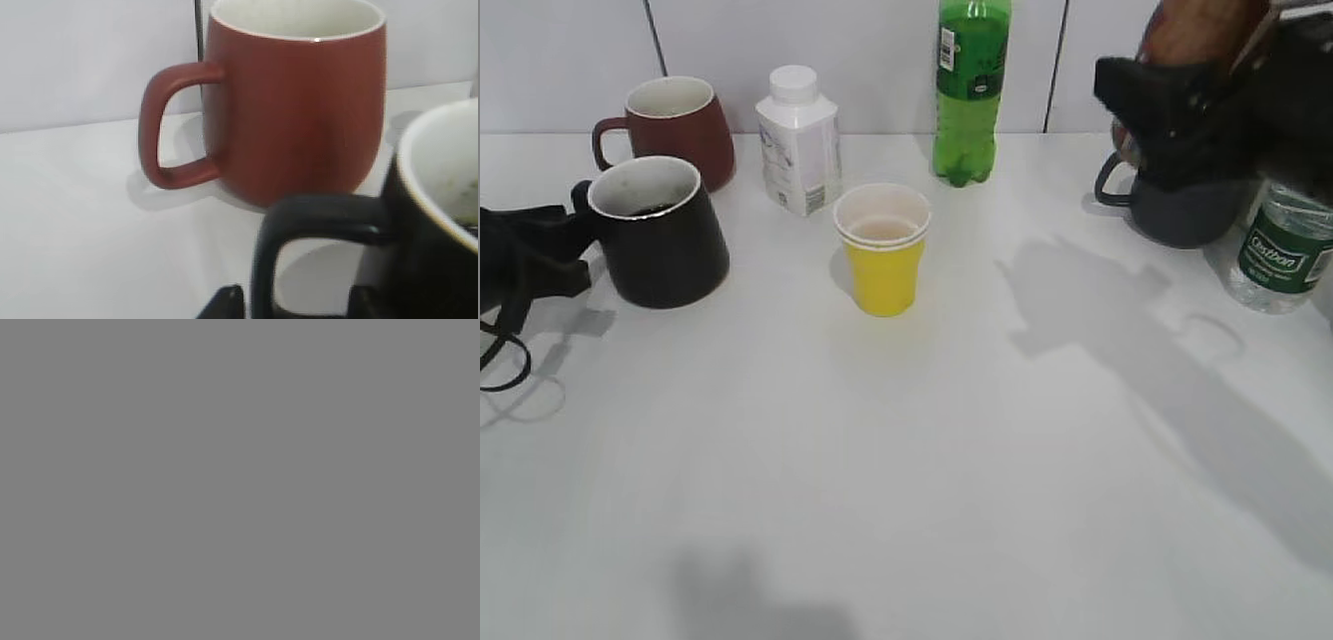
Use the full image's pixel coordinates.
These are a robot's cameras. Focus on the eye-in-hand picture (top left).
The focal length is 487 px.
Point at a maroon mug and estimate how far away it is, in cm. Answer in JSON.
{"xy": [285, 91], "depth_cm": 19.6}
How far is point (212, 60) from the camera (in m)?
0.206
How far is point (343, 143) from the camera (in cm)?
21.4
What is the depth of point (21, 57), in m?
0.270
